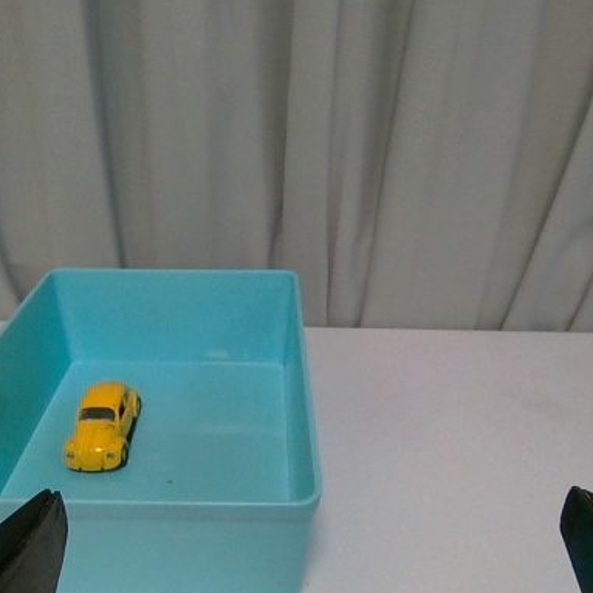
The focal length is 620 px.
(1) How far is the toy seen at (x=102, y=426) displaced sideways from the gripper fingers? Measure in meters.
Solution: 0.120 meters to the left
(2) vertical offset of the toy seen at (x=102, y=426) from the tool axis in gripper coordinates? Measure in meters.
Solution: 0.208 meters down
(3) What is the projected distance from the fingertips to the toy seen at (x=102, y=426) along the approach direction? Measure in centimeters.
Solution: 30.9 centimeters
